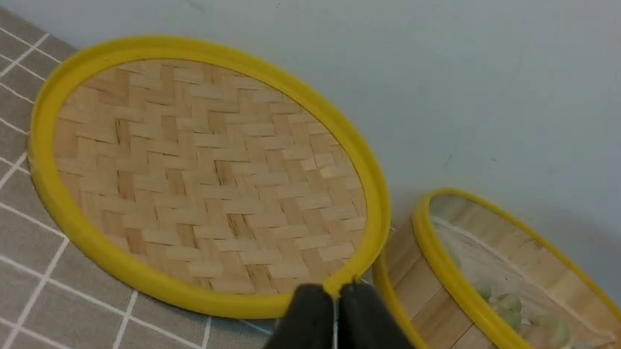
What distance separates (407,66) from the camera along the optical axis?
1.999 feet

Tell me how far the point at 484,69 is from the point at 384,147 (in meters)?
0.120

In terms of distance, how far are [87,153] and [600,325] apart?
0.503 meters

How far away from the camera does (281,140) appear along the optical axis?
54.7 centimetres

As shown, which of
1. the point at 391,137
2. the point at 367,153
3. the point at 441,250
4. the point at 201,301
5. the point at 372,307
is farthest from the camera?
the point at 391,137

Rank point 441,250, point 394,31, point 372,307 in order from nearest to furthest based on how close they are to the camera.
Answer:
1. point 372,307
2. point 441,250
3. point 394,31

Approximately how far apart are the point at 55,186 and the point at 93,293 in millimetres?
76

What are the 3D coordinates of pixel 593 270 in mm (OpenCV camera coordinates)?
(313, 106, 738)

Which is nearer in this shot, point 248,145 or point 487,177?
point 248,145

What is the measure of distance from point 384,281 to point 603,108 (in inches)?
11.05

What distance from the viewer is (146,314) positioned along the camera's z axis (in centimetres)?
38.4

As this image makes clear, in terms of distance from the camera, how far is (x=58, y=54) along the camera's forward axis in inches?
21.84

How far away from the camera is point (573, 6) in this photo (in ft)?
1.921

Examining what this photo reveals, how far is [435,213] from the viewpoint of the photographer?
0.644 m

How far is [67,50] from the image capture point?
1.860 ft

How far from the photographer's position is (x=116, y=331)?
1.187 ft

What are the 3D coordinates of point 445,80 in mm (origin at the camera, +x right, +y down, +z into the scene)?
(126, -88, 617)

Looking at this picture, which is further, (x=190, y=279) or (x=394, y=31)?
(x=394, y=31)

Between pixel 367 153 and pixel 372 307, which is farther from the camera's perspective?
pixel 367 153

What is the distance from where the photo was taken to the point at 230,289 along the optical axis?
16.33 inches

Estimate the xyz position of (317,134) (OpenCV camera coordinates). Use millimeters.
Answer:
(6, -34, 560)

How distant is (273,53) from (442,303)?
264 millimetres
